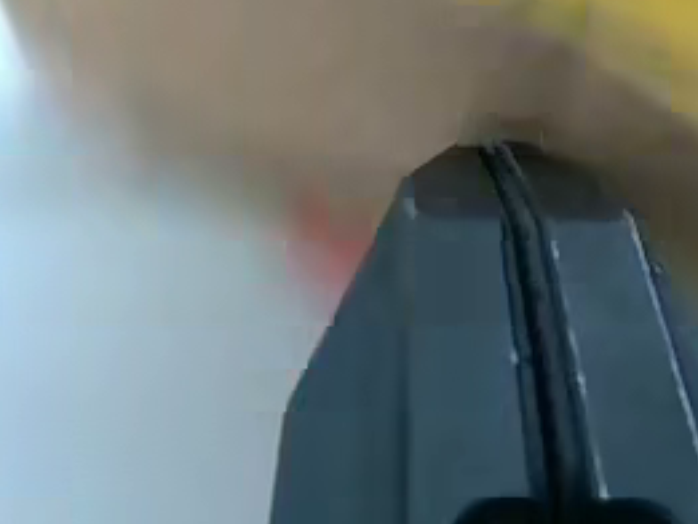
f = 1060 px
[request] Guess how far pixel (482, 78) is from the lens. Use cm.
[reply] 8.9 cm
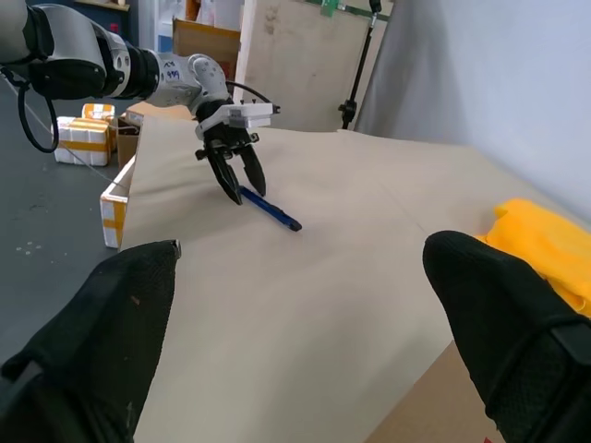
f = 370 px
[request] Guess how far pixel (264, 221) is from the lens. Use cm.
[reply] 45.0 cm
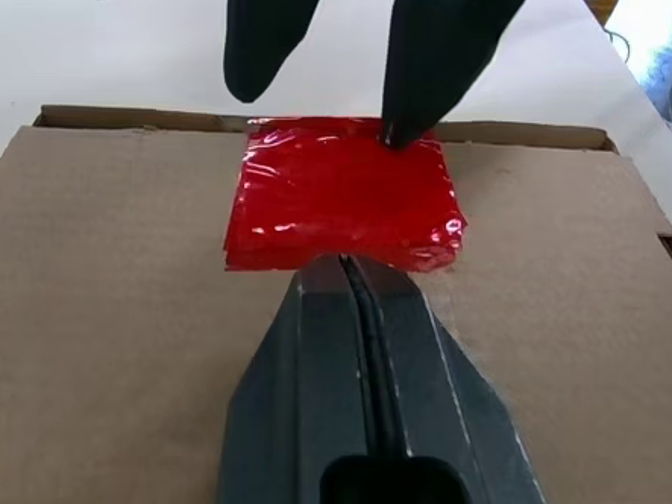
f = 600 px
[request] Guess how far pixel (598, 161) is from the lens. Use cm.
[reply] 13.8 cm
